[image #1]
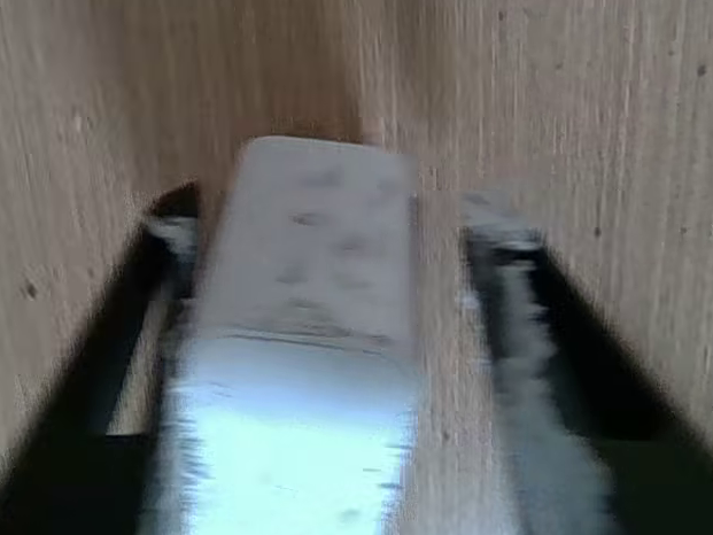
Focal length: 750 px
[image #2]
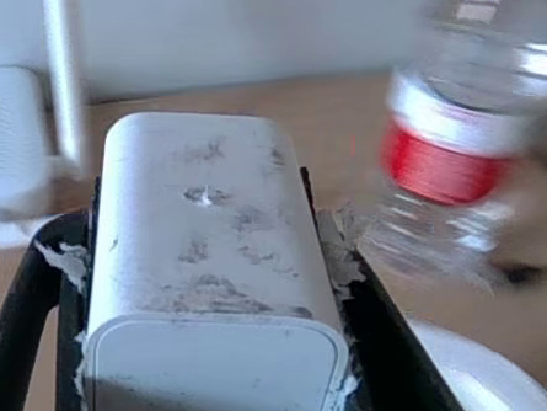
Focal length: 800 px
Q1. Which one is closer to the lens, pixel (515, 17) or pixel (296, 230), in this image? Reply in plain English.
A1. Comparing pixel (515, 17) and pixel (296, 230), the smaller distance from the camera belongs to pixel (296, 230).

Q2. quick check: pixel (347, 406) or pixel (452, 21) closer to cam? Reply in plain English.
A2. Of pixel (452, 21) and pixel (347, 406), the one nearer the lens is pixel (347, 406).

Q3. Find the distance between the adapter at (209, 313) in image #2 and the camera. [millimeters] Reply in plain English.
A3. The adapter at (209, 313) in image #2 has a depth from the camera of 84 mm.

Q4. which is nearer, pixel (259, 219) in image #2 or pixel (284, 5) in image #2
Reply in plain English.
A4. In the depth comparison of pixel (259, 219) in image #2 and pixel (284, 5) in image #2, the closer one is pixel (259, 219) in image #2.

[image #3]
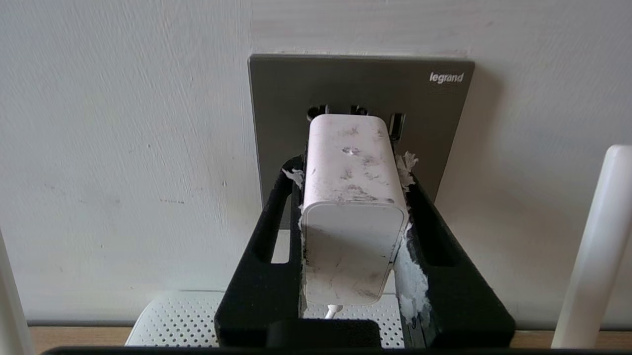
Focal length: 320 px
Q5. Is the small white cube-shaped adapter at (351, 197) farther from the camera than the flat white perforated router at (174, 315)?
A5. no

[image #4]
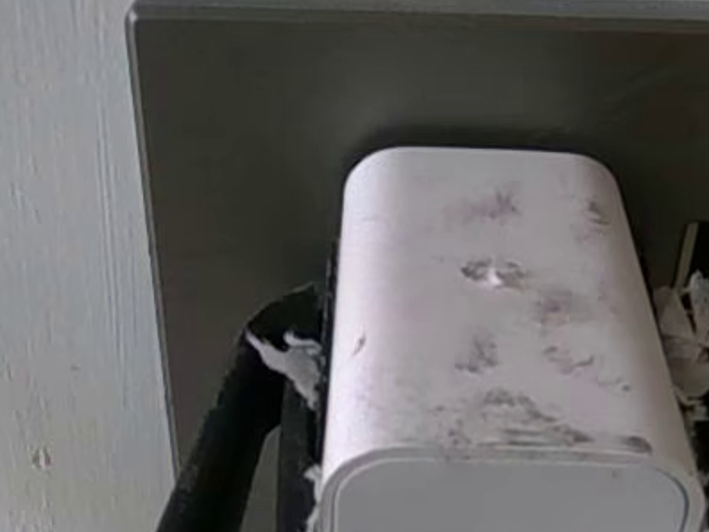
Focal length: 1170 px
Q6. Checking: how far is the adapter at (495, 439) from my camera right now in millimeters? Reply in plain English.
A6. In camera coordinates, the adapter at (495, 439) has a depth of 84 mm.

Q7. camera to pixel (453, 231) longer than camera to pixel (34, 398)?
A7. no

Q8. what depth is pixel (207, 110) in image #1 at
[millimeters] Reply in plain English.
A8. The camera's distance to pixel (207, 110) in image #1 comes out to 143 mm.

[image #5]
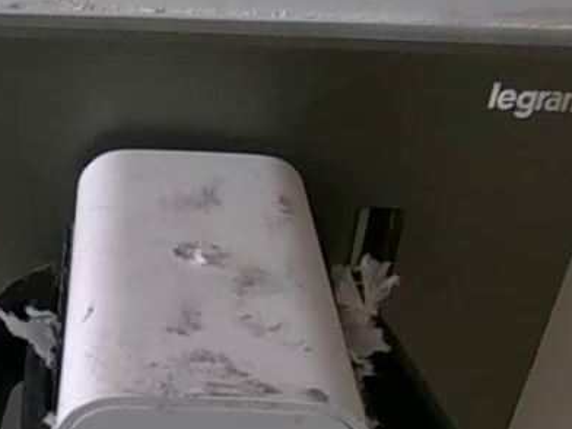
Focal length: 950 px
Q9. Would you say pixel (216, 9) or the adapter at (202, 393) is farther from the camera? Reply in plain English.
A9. Between pixel (216, 9) and the adapter at (202, 393), the greater distance from the camera belongs to pixel (216, 9).

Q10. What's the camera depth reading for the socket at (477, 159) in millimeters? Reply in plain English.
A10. Along the camera's viewing axis, the socket at (477, 159) is 124 mm out.

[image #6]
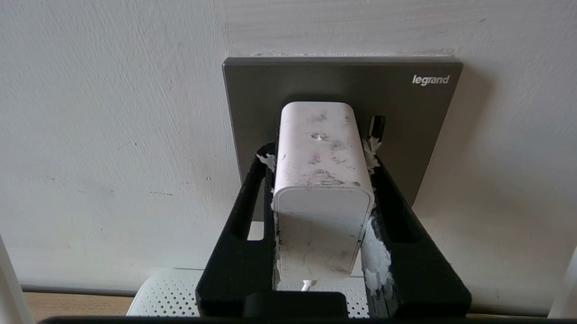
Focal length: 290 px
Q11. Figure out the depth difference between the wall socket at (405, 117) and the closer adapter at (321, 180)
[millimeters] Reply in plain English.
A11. Along the viewing axis, the wall socket at (405, 117) lies beyond the adapter at (321, 180) by 30 mm.

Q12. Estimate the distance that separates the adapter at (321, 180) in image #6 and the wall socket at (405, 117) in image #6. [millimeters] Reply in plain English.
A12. distance from the adapter at (321, 180) in image #6 to the wall socket at (405, 117) in image #6 is roughly 52 mm

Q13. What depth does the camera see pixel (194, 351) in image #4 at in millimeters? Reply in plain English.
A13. Along the camera's viewing axis, pixel (194, 351) in image #4 is 132 mm out.

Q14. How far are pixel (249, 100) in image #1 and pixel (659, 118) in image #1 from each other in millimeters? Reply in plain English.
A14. The estimated distance from pixel (659, 118) in image #1 to pixel (249, 100) in image #1 is 77 mm.

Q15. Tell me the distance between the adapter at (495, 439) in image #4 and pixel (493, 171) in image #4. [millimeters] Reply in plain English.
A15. The adapter at (495, 439) in image #4 and pixel (493, 171) in image #4 sit about 35 mm from each other.

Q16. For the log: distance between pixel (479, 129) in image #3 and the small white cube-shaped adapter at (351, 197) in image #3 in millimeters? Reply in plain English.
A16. The segment joining pixel (479, 129) in image #3 and the small white cube-shaped adapter at (351, 197) in image #3 has a length of 90 mm.

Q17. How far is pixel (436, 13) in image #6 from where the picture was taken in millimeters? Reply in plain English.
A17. The camera's distance to pixel (436, 13) in image #6 comes out to 99 mm.

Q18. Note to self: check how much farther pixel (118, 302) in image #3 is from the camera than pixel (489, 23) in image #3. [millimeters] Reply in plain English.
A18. Pixel (118, 302) in image #3 is farther from the camera than pixel (489, 23) in image #3 by 88 mm.

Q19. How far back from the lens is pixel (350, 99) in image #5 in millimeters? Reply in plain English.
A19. Along the camera's viewing axis, pixel (350, 99) in image #5 is 119 mm out.

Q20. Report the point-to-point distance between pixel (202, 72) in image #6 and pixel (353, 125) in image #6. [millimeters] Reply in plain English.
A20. Pixel (353, 125) in image #6 lies at a distance from pixel (202, 72) in image #6 of about 64 mm.

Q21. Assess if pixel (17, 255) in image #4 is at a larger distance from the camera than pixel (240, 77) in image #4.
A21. yes

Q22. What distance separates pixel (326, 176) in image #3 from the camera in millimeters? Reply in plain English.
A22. The estimated depth of pixel (326, 176) in image #3 from the camera is 92 mm.

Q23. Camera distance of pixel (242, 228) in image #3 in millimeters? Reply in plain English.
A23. The depth of pixel (242, 228) in image #3 is 174 mm.

